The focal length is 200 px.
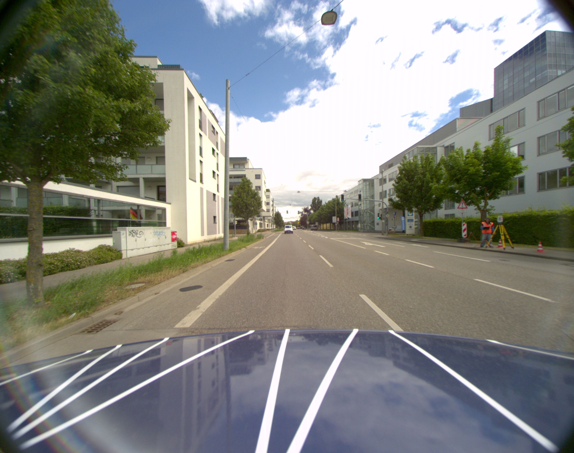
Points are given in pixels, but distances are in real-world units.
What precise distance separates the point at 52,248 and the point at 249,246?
10782 mm

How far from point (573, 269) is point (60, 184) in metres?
15.3

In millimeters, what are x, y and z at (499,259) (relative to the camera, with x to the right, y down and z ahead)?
(9361, 1378, 8946)

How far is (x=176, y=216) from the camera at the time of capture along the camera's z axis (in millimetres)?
18031

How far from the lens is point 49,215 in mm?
10379

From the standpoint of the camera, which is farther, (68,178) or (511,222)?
(511,222)

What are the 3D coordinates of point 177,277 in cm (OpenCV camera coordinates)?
(-359, 157, 653)

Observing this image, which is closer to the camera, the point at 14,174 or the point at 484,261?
the point at 14,174

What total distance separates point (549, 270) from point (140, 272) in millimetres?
14176

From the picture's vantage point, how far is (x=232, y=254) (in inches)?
479

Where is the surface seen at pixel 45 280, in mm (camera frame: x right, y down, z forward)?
(-8204, 1747, 6829)

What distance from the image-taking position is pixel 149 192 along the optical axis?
785 inches

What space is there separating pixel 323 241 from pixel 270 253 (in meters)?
7.88

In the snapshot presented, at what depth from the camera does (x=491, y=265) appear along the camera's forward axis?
7.77 m

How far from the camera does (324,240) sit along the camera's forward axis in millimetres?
20119

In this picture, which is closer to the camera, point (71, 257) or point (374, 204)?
point (71, 257)

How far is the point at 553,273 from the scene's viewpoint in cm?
647

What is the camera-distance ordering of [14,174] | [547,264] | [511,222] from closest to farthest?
1. [14,174]
2. [547,264]
3. [511,222]

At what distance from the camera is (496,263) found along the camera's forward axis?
8.09 meters

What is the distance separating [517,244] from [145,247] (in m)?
22.9

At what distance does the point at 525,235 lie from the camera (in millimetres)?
14028

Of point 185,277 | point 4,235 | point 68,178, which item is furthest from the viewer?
point 4,235

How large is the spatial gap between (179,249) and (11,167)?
1295cm
